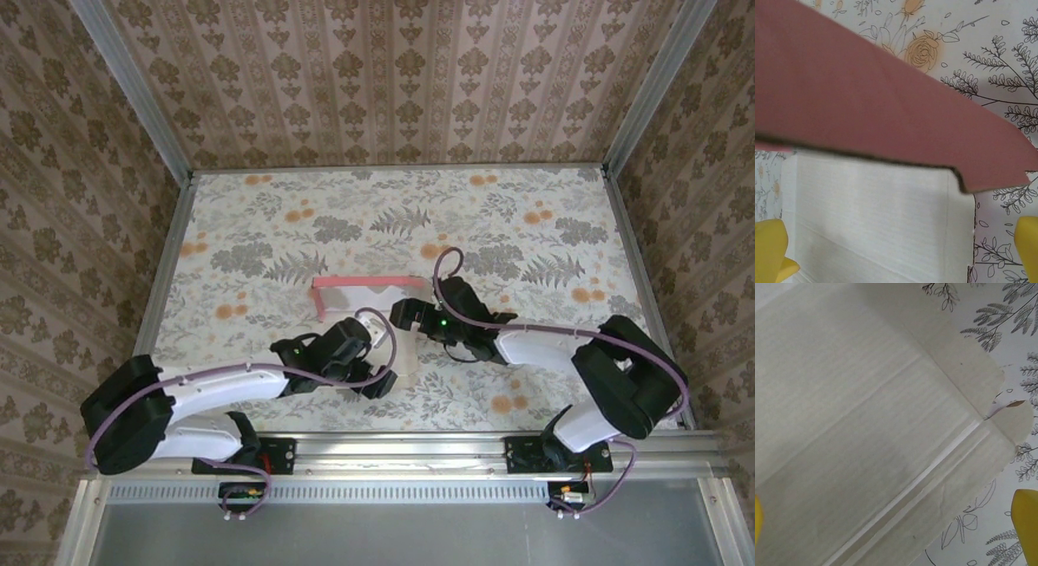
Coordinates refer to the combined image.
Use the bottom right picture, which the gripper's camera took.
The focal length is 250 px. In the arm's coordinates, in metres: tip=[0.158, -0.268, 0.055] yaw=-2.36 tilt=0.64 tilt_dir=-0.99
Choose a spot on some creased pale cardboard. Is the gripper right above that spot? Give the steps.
Creased pale cardboard: at (840, 425)
Where the gripper would land: (873, 490)
Gap right in the picture: about -0.018 m
Gap up in the picture: about 0.035 m
Picture right, in the arm's axes = (cos(yaw), sin(yaw)) = (cos(-2.36), sin(-2.36)) = (-0.710, -0.704)
Picture up, in the arm's axes = (-sin(yaw), cos(yaw)) = (0.704, -0.710)
Move = gap right * picture right + gap up * picture up = -0.018 * (-0.710, -0.704) + 0.035 * (0.704, -0.710) = (0.037, -0.012) m
Target = tip + move = (0.158, -0.268) + (0.037, -0.012) = (0.195, -0.280) m
Distance to move = sqrt(0.037^2 + (-0.012)^2) = 0.039 m
Lined up (within 0.02 m)? 0.039 >= 0.02, so no
